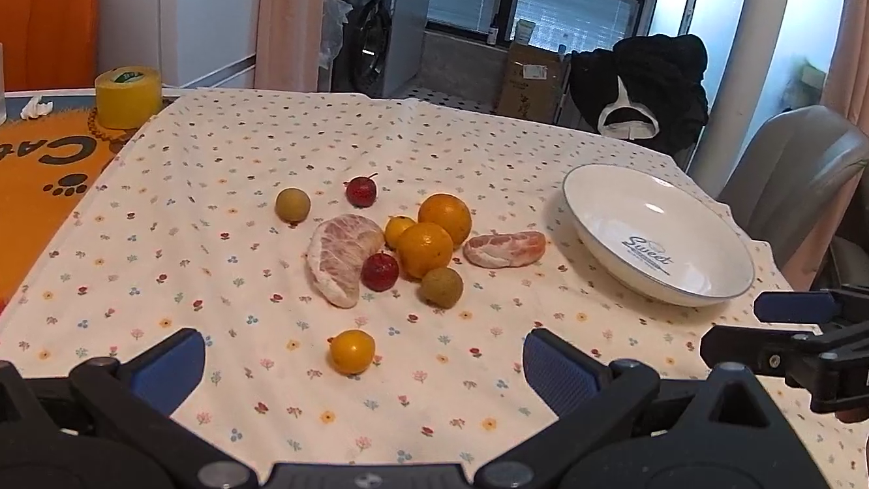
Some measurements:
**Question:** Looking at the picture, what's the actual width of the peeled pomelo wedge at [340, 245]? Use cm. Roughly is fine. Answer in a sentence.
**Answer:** It measures about 4cm.

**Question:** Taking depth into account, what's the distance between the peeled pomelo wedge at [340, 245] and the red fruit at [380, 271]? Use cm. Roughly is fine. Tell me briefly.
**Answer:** Straight line: 4cm.

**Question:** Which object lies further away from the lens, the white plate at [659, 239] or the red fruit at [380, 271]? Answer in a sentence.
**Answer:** The white plate, it's more distant.

